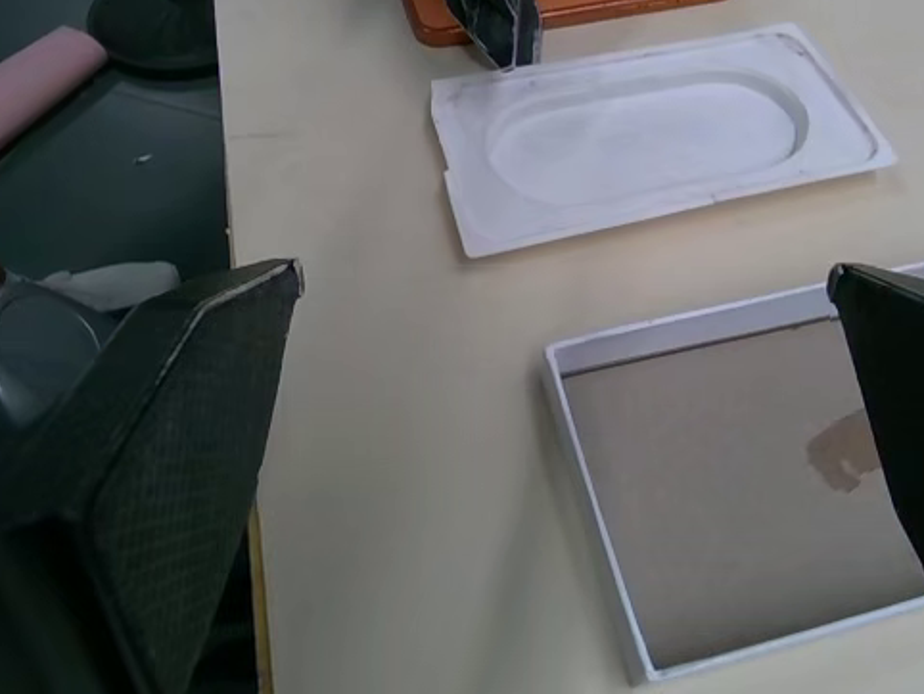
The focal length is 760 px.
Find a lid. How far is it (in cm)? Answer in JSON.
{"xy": [558, 150], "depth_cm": 30.4}
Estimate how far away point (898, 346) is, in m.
0.084
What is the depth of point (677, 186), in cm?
29.0
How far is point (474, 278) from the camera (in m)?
0.266
